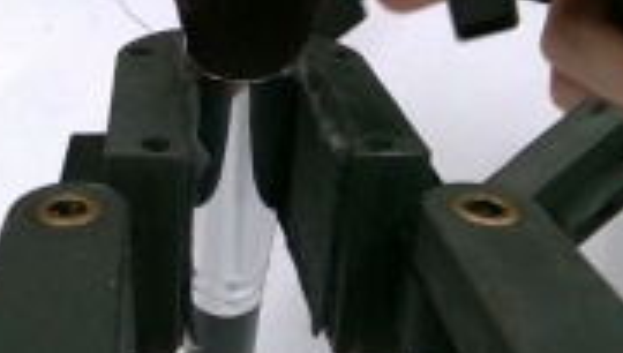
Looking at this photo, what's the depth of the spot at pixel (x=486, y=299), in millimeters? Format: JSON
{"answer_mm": 66}
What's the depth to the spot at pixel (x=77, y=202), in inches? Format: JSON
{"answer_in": 2.8}
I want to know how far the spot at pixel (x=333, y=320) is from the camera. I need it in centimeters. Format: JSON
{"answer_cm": 8.9}
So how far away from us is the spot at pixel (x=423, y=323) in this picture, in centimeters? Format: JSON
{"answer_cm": 8.1}
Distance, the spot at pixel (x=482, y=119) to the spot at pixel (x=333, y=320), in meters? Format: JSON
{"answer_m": 0.311}
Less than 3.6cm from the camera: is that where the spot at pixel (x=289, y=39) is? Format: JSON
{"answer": false}
